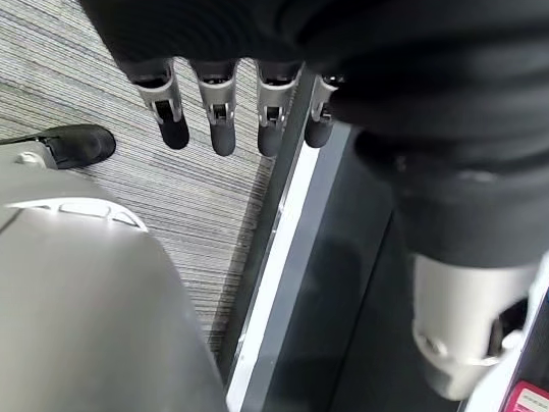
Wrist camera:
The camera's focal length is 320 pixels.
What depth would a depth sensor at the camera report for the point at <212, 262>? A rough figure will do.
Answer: 29 inches
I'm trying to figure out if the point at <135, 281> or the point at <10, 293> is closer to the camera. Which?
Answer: the point at <10, 293>
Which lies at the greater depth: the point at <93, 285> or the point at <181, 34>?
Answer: the point at <93, 285>
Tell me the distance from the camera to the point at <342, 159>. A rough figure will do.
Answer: 27 inches
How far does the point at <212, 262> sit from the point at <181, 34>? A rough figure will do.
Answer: 27 inches
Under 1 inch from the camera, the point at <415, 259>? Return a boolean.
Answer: false
